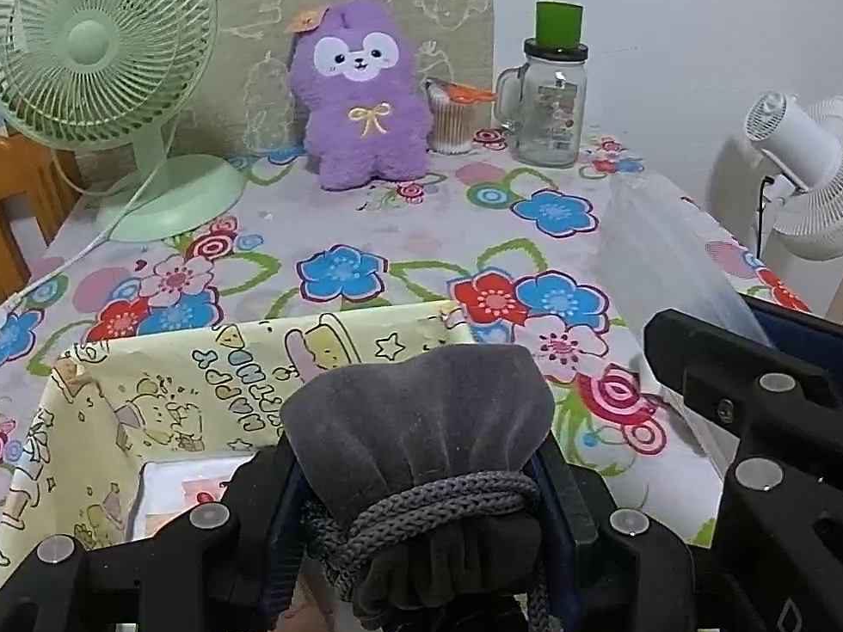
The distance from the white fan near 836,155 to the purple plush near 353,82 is 731 millimeters.
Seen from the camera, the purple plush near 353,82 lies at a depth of 521 millimeters.
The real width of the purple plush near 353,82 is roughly 118 millimeters.
